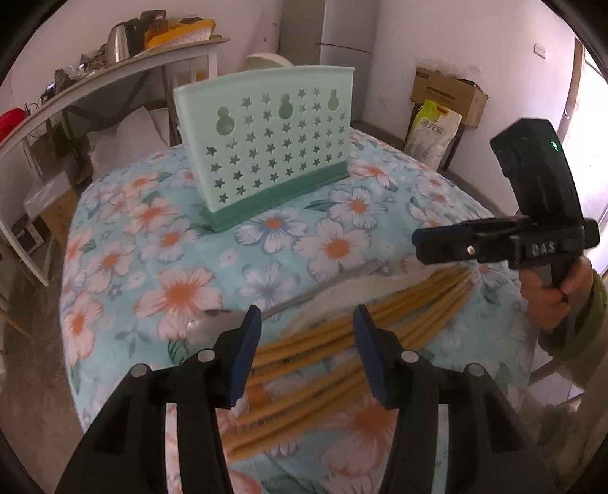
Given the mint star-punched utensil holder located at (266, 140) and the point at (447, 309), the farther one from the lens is the mint star-punched utensil holder located at (266, 140).
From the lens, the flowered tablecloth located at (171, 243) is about 0.20 metres away.
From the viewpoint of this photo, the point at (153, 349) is 0.13 metres away.
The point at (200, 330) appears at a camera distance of 0.14 metres.
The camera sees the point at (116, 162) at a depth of 0.83 metres.
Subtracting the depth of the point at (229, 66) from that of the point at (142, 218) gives -1.22 metres.
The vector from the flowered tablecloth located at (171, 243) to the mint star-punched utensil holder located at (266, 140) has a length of 0.13 metres.
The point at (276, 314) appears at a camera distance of 0.16 metres.
